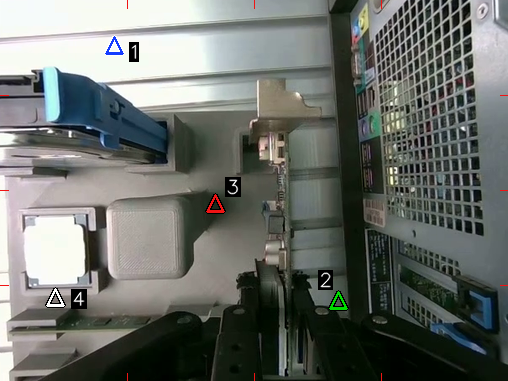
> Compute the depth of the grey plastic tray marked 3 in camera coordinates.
About 0.253 m.
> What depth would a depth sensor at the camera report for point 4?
About 0.249 m.
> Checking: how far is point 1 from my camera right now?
About 0.256 m.
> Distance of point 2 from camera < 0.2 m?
No.
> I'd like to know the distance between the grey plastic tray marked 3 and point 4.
About 0.141 m.
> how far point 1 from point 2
About 0.266 m.
